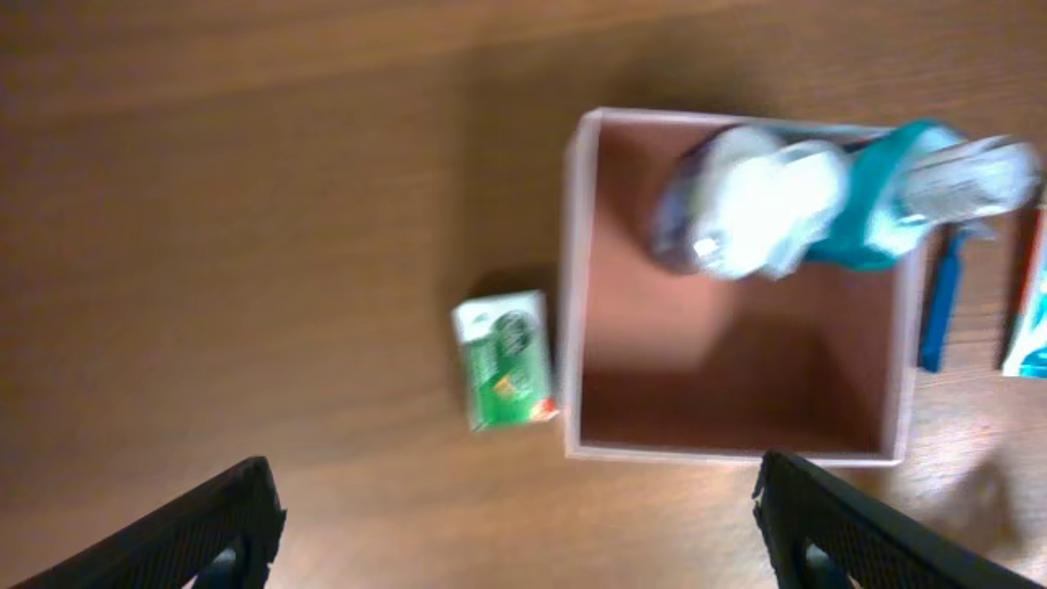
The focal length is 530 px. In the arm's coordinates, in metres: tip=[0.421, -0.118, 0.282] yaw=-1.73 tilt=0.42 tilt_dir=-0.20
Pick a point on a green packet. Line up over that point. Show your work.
Green packet: at (499, 321)
Spot straight below the gripper: (517, 333)
Gap right in the picture ≈ -0.012 m
Gap up in the picture ≈ 0.008 m
Picture right, in the arm's axes = (cos(yaw), sin(yaw)) = (cos(-1.73), sin(-1.73)) = (-0.159, -0.987)
Picture up, in the arm's axes = (-sin(yaw), cos(yaw)) = (0.987, -0.159)
Move = gap right × picture right + gap up × picture up = -0.012 × (-0.159, -0.987) + 0.008 × (0.987, -0.159) = (0.010, 0.011) m
Target = tip + move = (0.421, -0.118) + (0.010, 0.011) = (0.431, -0.107) m
Distance to move = √(0.010² + 0.011²) = 0.015 m
Lined up to begin with (within 0.02 m)? 0.015 < 0.02, so yes
